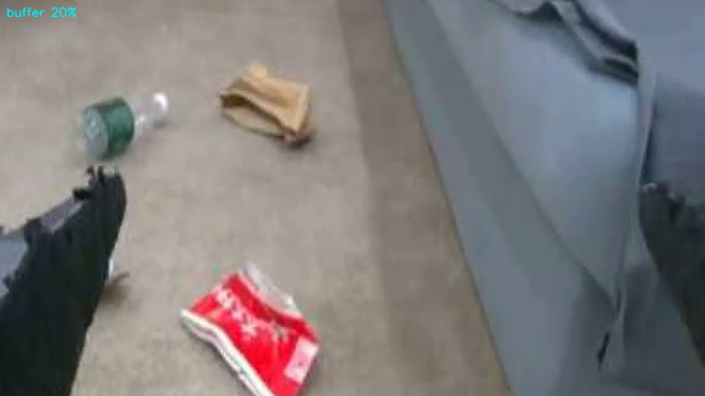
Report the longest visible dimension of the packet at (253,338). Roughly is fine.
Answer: I make the packet at (253,338) about 154 mm.
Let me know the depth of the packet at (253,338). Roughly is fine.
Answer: Looks like 686 mm.
